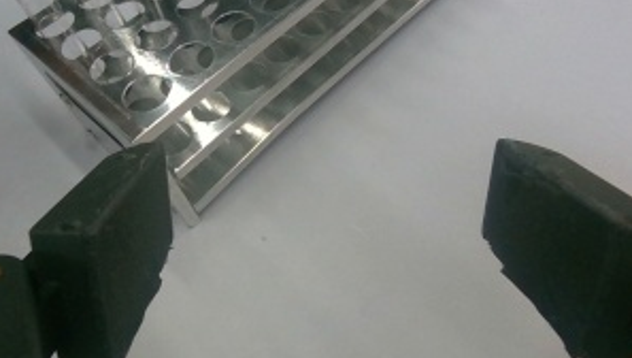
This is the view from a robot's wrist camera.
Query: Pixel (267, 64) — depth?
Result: About 21.9 centimetres from the camera.
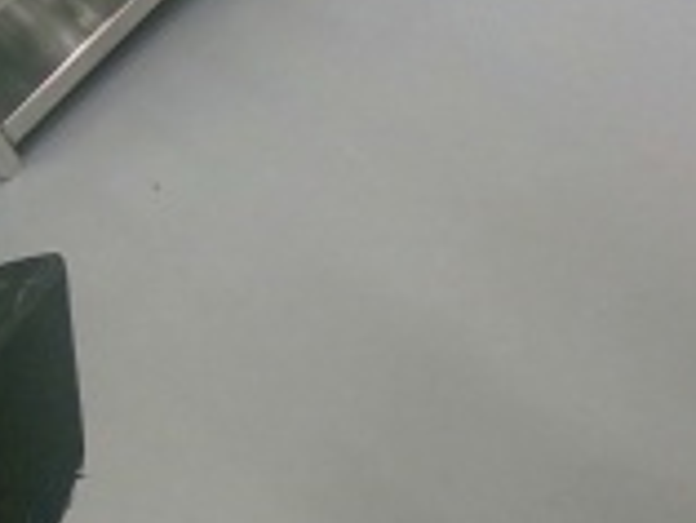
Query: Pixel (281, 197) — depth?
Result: About 21.3 centimetres from the camera.
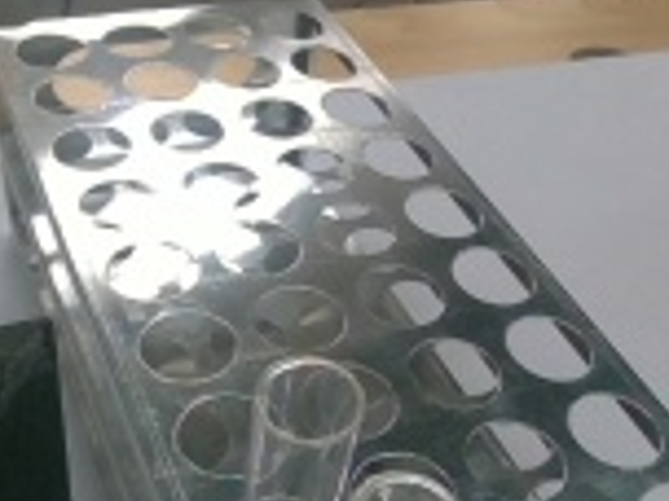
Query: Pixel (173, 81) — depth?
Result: About 25.9 centimetres from the camera.
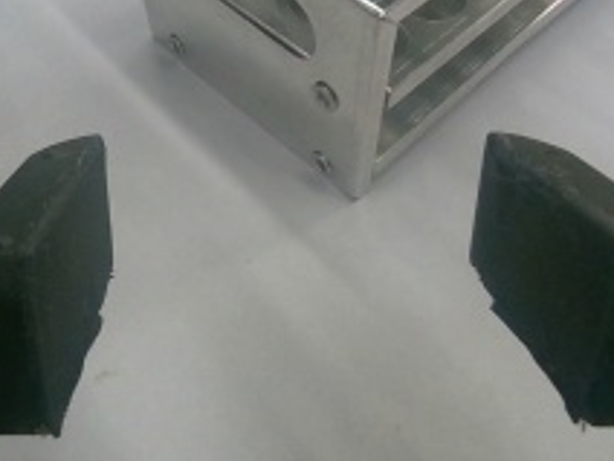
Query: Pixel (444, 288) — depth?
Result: About 17.8 centimetres from the camera.
